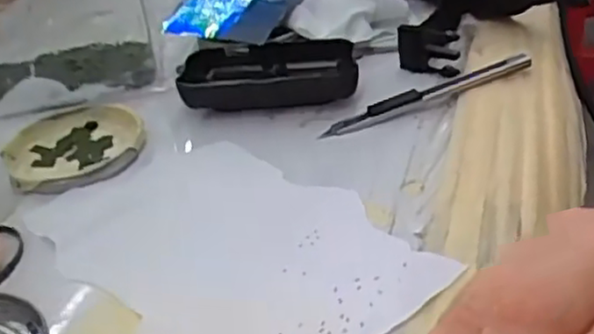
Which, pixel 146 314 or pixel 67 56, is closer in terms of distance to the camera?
pixel 146 314

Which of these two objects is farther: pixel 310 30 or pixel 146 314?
pixel 310 30

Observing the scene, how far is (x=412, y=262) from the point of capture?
30.3 cm

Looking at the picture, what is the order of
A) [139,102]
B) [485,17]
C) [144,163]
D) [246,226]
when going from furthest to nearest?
1. [485,17]
2. [139,102]
3. [144,163]
4. [246,226]

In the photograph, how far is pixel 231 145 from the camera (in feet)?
1.320

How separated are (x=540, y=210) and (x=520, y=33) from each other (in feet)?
0.684

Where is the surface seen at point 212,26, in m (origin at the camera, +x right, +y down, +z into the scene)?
(-0.055, -0.092, 0.459)

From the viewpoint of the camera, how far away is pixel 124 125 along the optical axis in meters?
0.434

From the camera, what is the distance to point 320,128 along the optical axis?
1.345 ft

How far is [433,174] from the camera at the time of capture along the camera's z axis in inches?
13.99

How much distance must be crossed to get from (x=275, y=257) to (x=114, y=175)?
0.119 metres

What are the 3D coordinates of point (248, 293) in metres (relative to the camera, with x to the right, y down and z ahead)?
(-0.021, 0.055, 0.302)

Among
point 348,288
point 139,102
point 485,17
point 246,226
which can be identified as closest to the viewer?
point 348,288

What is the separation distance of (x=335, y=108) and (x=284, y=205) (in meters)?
0.097

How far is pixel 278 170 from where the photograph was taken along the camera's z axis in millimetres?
375

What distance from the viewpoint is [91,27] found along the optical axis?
60.0 cm

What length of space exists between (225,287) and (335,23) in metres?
0.266

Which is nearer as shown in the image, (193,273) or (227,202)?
(193,273)

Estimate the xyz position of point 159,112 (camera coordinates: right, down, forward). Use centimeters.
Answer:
(-8.8, -3.5, 44.5)

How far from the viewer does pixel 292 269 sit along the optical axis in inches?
12.24

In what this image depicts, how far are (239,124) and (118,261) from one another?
12.8cm

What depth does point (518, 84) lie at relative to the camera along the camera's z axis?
41.4 centimetres

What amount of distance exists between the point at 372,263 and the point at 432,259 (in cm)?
2.6
